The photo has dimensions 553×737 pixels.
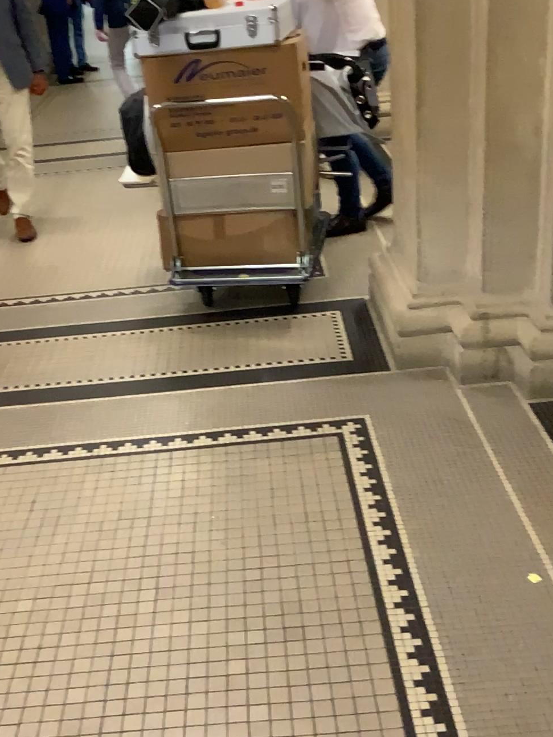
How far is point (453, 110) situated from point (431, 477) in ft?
3.86

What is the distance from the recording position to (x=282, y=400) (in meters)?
3.17

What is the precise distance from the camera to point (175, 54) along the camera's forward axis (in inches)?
134

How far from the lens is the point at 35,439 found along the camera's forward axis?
9.95 feet

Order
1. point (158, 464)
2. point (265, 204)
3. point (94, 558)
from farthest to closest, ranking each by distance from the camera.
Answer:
point (265, 204) → point (158, 464) → point (94, 558)

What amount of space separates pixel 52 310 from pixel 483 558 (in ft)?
8.04

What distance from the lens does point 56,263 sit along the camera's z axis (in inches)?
183

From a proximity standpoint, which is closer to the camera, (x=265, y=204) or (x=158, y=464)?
(x=158, y=464)

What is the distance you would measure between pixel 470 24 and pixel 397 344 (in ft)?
3.71

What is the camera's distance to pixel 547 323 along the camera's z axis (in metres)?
3.01

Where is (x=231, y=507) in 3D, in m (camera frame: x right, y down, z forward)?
(-0.13, 0.40, 2.60)

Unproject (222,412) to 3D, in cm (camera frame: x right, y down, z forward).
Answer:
(-18, 15, 311)

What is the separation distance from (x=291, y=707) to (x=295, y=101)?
2.31m

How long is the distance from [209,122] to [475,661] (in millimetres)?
2271

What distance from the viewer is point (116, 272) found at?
4464mm

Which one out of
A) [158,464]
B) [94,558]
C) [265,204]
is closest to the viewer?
[94,558]

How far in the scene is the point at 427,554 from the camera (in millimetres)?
2346

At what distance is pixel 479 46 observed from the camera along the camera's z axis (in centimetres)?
281

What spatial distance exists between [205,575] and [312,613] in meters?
0.31

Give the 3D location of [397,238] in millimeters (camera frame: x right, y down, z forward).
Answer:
(429, -462, 3243)

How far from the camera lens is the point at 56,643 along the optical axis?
2141 millimetres

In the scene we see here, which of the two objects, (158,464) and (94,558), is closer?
(94,558)
